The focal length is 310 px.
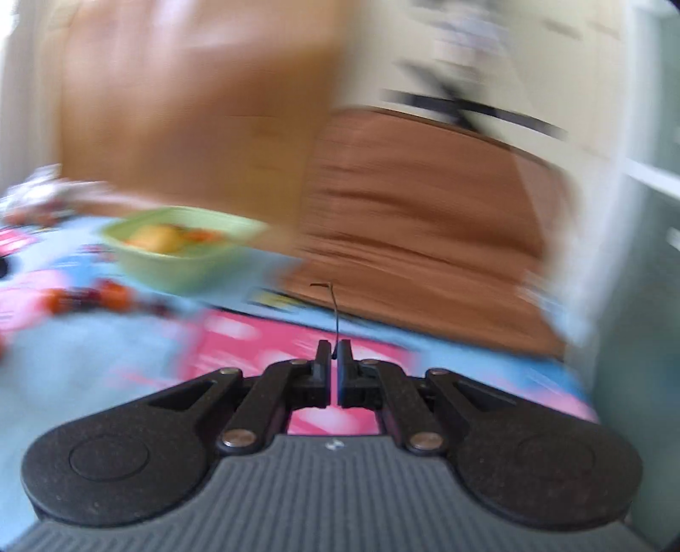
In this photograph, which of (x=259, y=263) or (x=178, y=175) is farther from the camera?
(x=178, y=175)

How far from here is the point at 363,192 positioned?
1.414 feet

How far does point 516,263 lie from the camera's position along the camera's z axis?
420mm

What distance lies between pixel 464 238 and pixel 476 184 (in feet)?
0.259

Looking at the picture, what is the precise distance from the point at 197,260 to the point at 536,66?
1.703 ft

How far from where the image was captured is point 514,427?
52 mm

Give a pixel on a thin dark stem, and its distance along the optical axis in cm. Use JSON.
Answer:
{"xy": [336, 315], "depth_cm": 32.1}

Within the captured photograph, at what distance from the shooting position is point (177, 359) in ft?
0.748

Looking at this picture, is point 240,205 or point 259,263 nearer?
point 259,263

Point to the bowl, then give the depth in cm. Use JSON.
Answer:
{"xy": [187, 254], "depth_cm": 28.9}

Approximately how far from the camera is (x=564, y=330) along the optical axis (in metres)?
0.373

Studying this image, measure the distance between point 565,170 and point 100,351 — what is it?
0.615 meters

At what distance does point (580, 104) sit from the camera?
320 millimetres

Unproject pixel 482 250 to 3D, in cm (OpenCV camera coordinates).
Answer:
(21.8, -3.2, 42.6)

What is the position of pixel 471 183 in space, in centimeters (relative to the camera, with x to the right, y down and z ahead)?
(19.0, -12.1, 39.2)

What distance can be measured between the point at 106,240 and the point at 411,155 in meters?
0.394

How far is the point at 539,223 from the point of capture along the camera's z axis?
395 millimetres

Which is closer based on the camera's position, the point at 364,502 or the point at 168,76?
the point at 364,502

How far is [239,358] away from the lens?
244mm
